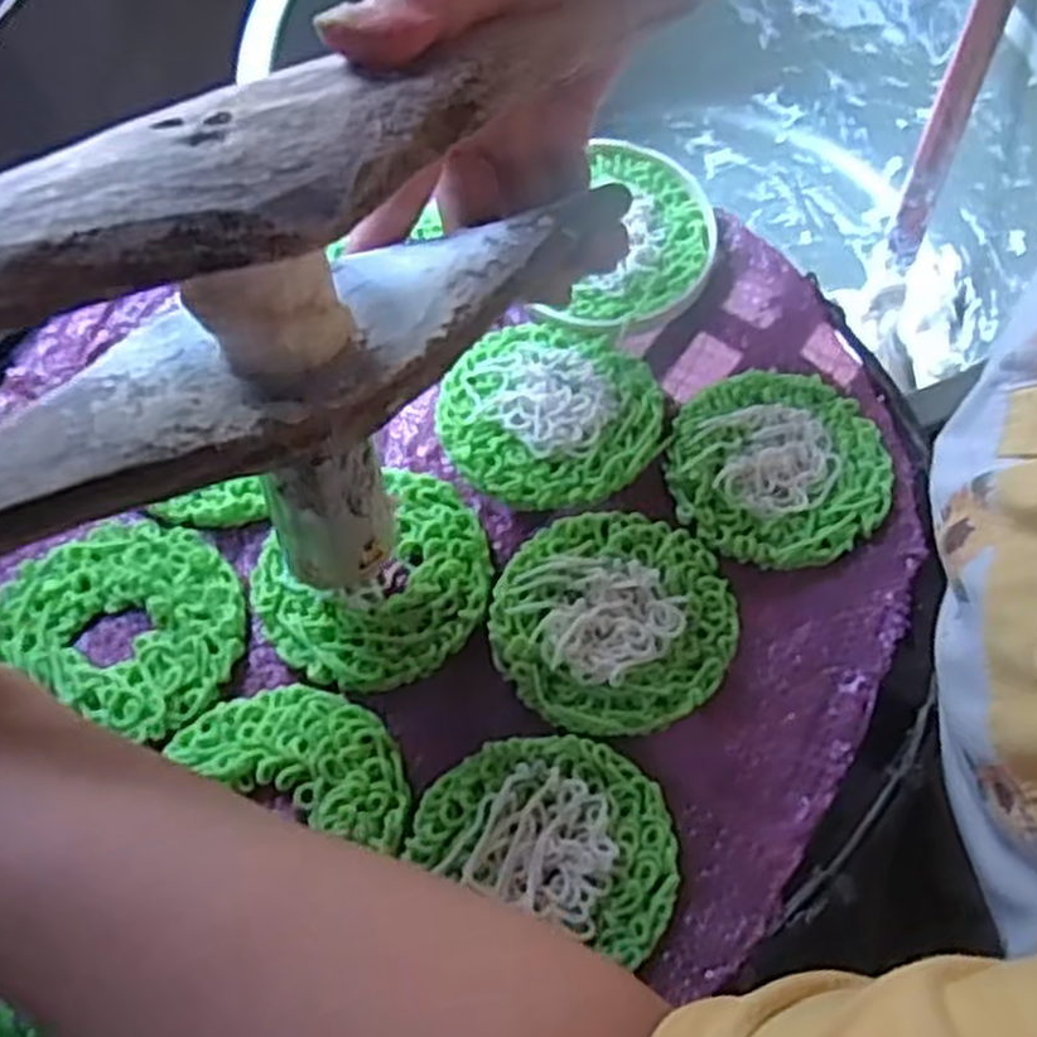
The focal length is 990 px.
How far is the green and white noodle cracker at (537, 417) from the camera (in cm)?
36.2
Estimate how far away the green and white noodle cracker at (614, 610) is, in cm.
33.2
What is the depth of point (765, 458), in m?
0.355
